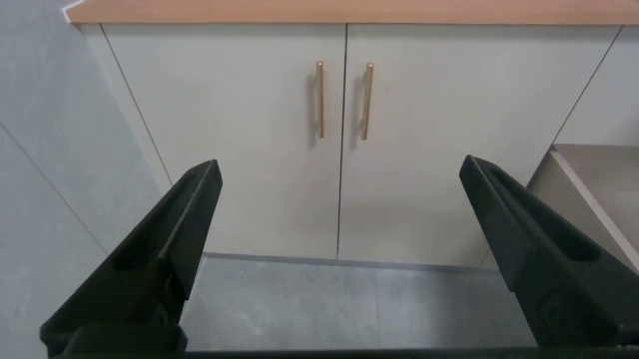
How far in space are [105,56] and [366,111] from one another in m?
0.452

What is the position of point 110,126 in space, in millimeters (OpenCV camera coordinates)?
(-380, -102, 589)

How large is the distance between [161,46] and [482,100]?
542 millimetres

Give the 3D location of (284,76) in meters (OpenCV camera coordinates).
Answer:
(-0.056, -0.178, 0.544)

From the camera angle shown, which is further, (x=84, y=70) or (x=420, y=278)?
(x=420, y=278)

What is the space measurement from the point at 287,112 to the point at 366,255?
0.504 metres

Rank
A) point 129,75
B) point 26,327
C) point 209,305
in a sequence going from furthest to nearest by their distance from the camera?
point 209,305 → point 129,75 → point 26,327

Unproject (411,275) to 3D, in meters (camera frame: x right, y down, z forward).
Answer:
(0.297, 0.296, 1.015)

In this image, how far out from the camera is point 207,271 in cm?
103.5

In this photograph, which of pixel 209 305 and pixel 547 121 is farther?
pixel 209 305

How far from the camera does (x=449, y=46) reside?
0.488 metres

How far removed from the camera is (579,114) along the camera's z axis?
557mm

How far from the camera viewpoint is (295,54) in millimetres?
516

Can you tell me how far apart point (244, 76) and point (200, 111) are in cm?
12.0

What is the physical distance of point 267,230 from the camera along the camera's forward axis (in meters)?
0.859

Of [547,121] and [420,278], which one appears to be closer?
[547,121]

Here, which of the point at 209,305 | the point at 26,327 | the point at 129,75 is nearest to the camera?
the point at 26,327

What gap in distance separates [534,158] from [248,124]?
561 mm

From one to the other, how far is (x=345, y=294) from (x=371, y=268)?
4.86 inches

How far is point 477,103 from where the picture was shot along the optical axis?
552mm

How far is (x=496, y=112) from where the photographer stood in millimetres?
562

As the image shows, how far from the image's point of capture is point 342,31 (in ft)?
1.584

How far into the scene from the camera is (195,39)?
1.669 ft
